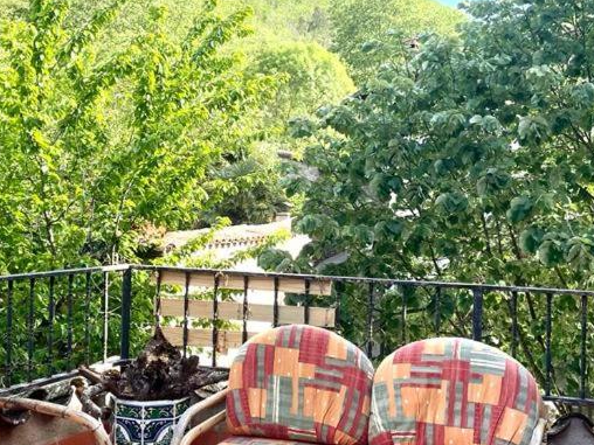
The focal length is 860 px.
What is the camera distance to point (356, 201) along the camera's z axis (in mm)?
5943

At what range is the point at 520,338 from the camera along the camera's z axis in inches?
247

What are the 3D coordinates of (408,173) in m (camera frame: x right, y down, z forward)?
(0.74, -0.33, 5.75)

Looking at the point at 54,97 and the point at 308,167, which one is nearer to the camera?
the point at 308,167

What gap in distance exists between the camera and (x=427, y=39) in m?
6.07

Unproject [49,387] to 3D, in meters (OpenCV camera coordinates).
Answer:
(-1.11, 0.74, 3.83)

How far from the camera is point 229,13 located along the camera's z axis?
8273 mm

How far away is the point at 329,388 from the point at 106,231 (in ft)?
15.1

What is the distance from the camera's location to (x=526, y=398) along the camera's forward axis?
3.07 meters

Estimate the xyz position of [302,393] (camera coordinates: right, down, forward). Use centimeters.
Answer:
(2, 64, 328)

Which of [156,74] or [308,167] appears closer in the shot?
[308,167]

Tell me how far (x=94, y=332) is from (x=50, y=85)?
2.29 meters

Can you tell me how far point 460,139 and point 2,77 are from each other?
3.96 m

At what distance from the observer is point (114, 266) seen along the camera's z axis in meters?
4.21

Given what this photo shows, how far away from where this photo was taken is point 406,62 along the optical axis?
20.3 feet

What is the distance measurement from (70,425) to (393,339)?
2953 mm

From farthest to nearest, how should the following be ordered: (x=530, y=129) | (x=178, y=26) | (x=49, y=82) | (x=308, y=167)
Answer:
(x=178, y=26), (x=49, y=82), (x=308, y=167), (x=530, y=129)

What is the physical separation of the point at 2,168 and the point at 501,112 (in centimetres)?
422

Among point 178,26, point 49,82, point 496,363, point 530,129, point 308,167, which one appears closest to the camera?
point 496,363

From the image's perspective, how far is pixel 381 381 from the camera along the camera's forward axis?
3222 mm

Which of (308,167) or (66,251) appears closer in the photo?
(308,167)

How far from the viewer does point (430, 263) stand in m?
6.19

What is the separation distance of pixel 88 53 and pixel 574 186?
170 inches
